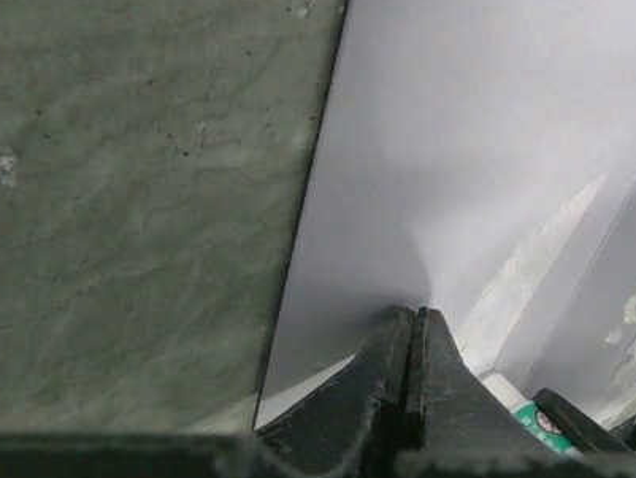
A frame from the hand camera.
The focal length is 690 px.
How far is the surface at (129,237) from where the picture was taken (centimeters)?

9.7 cm

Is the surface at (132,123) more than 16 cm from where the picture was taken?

no

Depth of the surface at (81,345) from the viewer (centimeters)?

10.5 cm

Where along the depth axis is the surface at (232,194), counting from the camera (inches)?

4.0 in

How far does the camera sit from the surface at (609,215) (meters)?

0.178 m

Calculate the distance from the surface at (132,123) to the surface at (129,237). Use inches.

0.7 in

